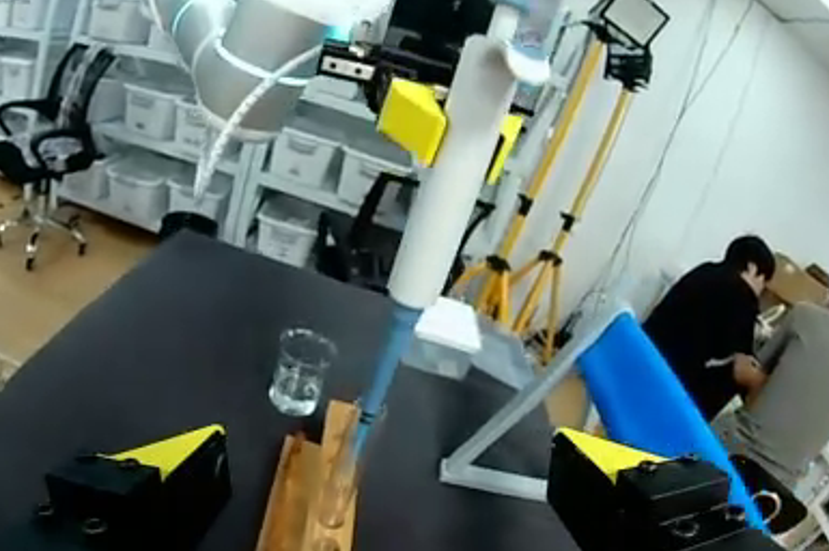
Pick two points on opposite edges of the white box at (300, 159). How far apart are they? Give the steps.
Real size ≈ 24.3 cm
Edges: (293, 179), (313, 127)
Size in the image = √((313 − 293)² + (179 − 127)²) = 56 px
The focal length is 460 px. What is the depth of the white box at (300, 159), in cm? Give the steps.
Depth = focal length × real size / size in the image = 460 × 24.3 / 56 = 199.6 cm
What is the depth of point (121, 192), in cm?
192.1
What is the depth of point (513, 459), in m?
0.551
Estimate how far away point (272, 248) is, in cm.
203.1
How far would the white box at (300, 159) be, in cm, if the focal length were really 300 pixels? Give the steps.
Depth = focal length × real size / size in the image = 300 × 24.3 / 56 = 130.2 cm
